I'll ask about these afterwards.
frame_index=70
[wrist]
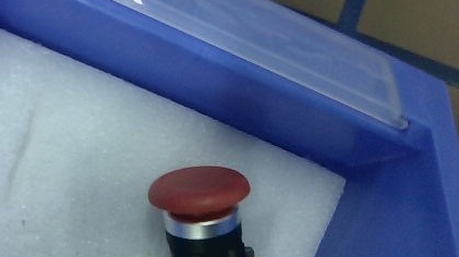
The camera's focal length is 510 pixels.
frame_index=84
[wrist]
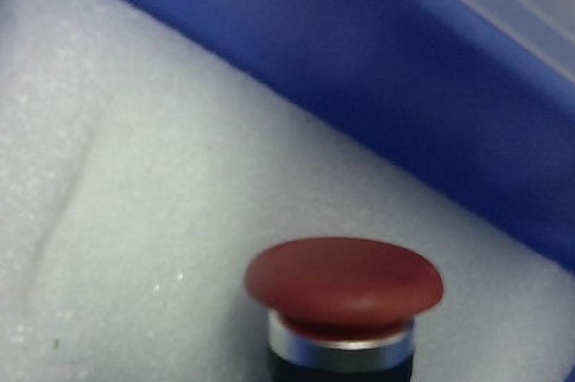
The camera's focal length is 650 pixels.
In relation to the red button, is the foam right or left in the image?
left
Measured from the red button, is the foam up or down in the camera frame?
up
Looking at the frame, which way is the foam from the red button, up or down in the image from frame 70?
up
